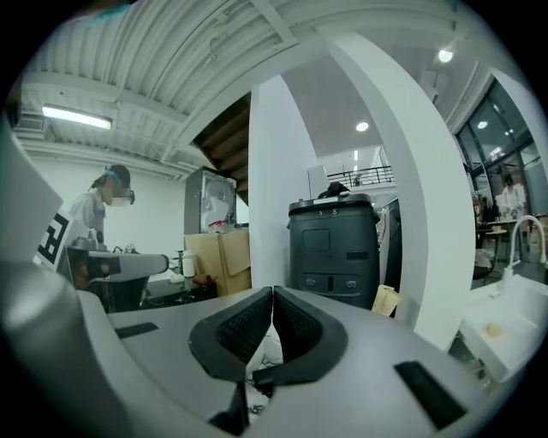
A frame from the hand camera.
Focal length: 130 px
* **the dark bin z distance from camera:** 0.66m
